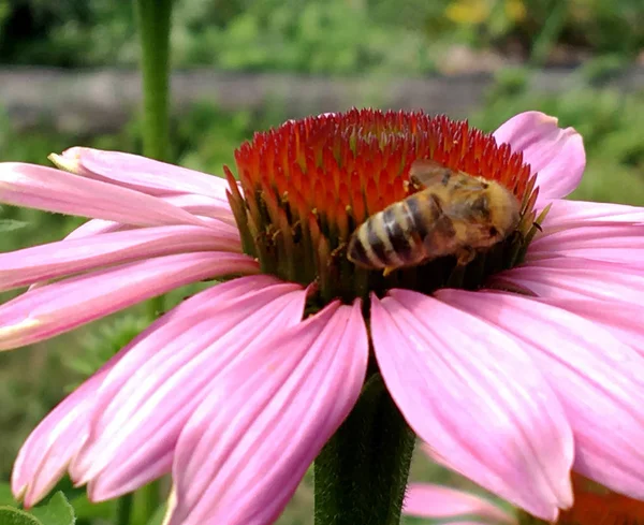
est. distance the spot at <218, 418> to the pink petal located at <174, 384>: 0.5 cm
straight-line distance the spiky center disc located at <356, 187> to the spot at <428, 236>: 0.8 cm
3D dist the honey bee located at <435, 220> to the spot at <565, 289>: 1.2 cm
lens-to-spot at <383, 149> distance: 11.1 cm
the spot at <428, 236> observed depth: 10.4 cm
